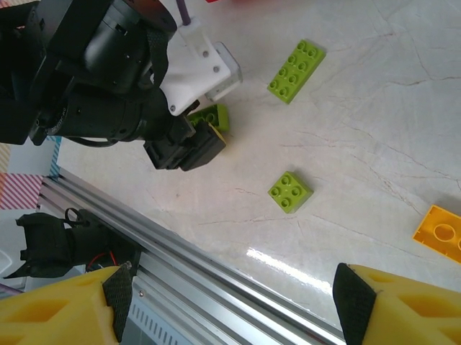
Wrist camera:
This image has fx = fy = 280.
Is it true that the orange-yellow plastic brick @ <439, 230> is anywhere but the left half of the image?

yes

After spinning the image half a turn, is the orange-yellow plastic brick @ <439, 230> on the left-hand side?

yes

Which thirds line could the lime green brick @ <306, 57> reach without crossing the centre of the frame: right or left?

right

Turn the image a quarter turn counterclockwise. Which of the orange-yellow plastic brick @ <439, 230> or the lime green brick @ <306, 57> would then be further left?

the lime green brick

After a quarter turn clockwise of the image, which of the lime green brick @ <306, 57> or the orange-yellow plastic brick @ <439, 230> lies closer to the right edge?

the lime green brick

